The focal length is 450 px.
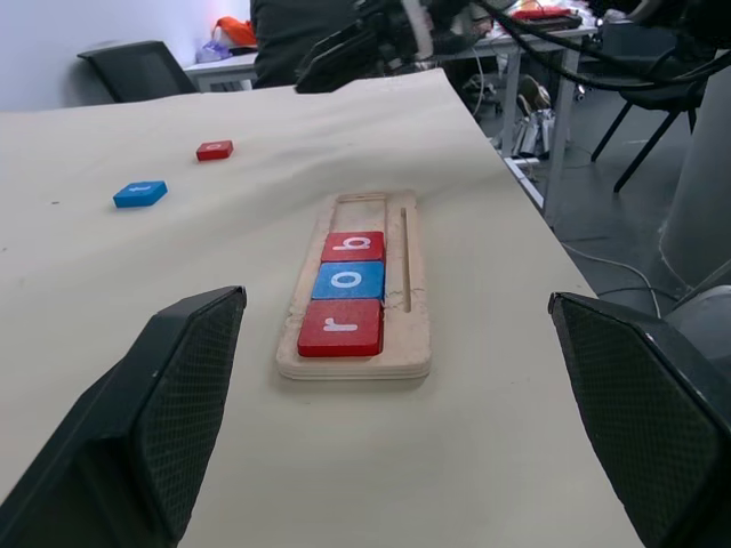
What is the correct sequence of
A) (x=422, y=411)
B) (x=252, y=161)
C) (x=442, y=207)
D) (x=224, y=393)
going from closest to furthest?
1. (x=224, y=393)
2. (x=422, y=411)
3. (x=442, y=207)
4. (x=252, y=161)

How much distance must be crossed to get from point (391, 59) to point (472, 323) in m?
0.216

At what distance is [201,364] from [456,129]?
0.404 meters

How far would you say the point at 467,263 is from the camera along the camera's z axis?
24.0 cm

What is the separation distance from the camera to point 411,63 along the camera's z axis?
32.7 centimetres

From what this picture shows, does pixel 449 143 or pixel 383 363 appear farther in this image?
pixel 449 143

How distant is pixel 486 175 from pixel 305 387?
0.224m

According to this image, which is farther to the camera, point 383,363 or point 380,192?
point 380,192

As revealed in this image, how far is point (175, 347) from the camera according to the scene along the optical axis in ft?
0.223

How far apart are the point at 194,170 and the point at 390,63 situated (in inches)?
7.95

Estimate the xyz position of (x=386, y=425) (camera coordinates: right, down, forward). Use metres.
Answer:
(0.007, 0.052, 0.157)

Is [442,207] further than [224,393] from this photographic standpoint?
Yes

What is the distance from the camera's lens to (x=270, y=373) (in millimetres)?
185

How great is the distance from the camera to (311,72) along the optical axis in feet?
1.130

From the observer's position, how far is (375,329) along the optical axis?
0.562 ft

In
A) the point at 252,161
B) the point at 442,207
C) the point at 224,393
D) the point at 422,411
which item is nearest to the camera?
the point at 224,393

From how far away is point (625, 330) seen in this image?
0.075m

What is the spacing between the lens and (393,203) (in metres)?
0.282

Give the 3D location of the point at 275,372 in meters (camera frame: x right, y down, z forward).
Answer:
(-0.037, 0.040, 0.186)

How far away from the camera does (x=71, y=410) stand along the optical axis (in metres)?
0.060

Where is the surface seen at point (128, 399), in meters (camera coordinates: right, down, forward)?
(-0.032, 0.017, 0.060)

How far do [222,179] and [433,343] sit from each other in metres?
0.266

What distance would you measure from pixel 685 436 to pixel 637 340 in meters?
0.016
